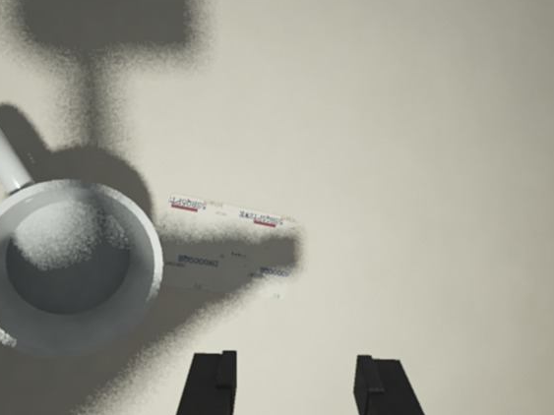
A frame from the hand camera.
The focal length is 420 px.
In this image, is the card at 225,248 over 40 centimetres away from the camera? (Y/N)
N
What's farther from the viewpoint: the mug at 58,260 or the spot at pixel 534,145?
the spot at pixel 534,145
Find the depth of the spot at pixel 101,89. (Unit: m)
0.235 metres
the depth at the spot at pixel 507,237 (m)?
0.380 metres
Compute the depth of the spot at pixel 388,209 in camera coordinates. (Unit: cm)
32.1 centimetres
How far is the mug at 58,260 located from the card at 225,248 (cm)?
9.3 centimetres
